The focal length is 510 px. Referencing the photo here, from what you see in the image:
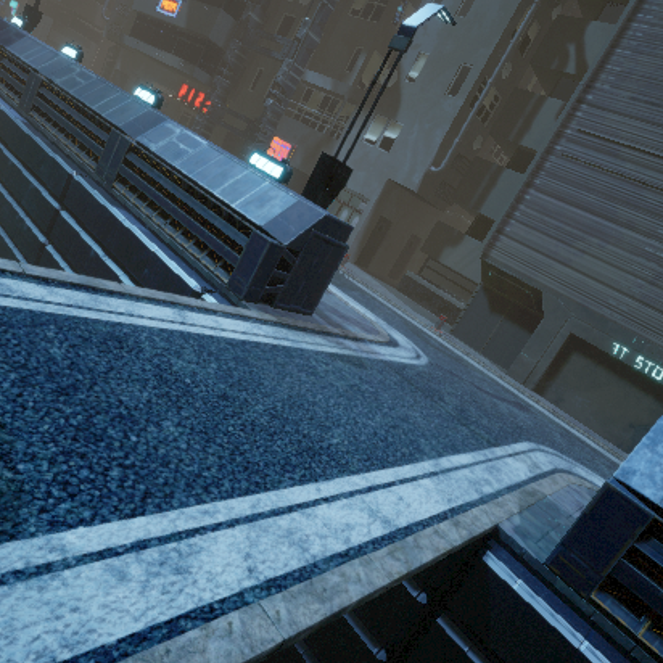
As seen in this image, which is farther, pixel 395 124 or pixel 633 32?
pixel 395 124

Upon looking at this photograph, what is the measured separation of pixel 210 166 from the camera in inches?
415

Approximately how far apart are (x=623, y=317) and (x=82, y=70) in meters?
17.3

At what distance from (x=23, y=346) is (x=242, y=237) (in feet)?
17.5

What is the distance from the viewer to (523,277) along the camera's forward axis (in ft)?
55.1

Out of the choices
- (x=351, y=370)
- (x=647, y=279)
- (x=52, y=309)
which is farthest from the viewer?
(x=647, y=279)

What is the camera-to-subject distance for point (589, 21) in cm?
1942

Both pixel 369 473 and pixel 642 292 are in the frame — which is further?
pixel 642 292

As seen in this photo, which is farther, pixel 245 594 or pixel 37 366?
pixel 37 366

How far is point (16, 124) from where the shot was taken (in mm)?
14725

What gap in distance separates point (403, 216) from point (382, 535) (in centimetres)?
2124

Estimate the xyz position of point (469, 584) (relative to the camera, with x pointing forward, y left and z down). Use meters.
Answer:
(5.72, -1.52, 2.80)

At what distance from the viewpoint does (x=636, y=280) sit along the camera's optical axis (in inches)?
586

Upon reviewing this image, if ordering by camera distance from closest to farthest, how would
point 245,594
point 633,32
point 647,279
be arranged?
1. point 245,594
2. point 647,279
3. point 633,32

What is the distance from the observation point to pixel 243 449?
4.69 metres

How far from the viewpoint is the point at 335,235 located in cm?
979

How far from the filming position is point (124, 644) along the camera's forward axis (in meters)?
2.57

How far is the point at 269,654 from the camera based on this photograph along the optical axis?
9.73 ft

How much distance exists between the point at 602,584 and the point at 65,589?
17.1ft

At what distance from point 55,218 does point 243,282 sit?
6.78 m

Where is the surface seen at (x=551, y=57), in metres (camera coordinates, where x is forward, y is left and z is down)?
(20.11, -8.59, -10.73)

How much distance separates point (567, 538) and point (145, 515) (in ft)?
14.7

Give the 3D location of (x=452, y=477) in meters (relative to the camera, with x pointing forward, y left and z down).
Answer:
(6.65, -1.56, 1.88)
